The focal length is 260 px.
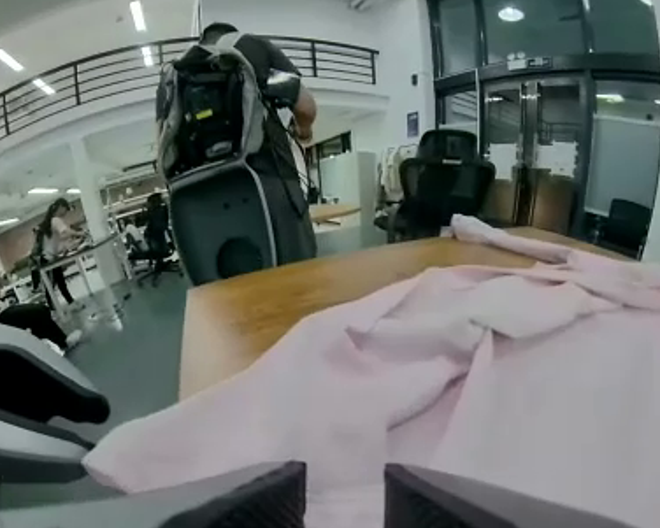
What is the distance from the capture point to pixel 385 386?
0.15m

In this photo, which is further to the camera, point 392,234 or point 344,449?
point 392,234

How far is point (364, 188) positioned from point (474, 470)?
6157 millimetres

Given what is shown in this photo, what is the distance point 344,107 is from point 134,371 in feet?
17.75

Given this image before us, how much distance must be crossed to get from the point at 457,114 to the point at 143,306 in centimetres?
557.0

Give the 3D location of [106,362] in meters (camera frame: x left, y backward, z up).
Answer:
(1.936, -1.783, -0.715)

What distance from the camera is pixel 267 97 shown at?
0.82 meters

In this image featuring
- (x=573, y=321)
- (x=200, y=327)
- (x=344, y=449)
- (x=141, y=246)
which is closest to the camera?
(x=344, y=449)

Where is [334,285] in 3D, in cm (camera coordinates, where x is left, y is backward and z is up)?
(-0.6, -35.7, -2.8)

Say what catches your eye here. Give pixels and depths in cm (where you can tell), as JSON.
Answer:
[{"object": "table", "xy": [239, 327], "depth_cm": 26.8}, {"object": "pink shirt", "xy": [624, 414]}]

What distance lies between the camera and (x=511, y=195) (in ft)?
12.04

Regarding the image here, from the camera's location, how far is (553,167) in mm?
3017

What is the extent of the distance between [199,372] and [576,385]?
296mm

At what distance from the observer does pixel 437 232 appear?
59.18 inches

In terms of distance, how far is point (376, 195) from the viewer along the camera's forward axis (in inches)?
239.53

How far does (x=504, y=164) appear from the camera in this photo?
12.063 ft

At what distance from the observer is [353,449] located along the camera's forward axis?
115mm

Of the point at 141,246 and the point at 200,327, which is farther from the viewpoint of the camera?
the point at 141,246
